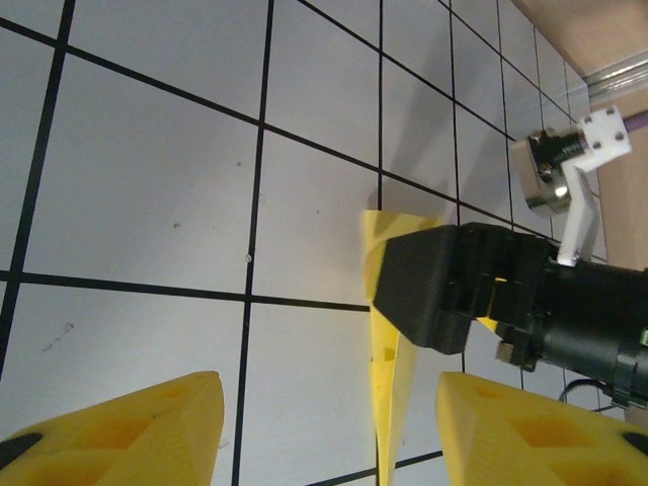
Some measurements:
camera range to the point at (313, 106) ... 260 millimeters.
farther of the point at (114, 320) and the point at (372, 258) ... The point at (372, 258).
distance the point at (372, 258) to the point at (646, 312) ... 146 millimeters.
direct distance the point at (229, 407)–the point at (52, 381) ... 78 millimeters.
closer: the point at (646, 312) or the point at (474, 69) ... The point at (646, 312).
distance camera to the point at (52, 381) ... 153 millimeters.
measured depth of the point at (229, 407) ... 196 millimeters.
